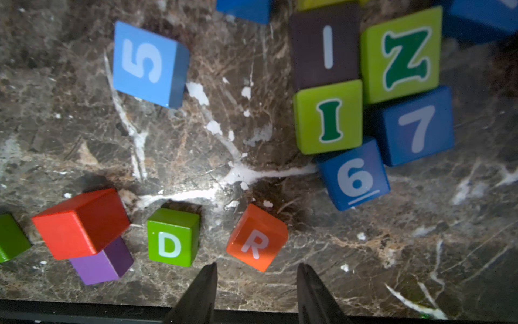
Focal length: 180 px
left-right and up-down from the tool axis to the red cube near <81, 223> - Left: 9.9 cm / up: 1.5 cm
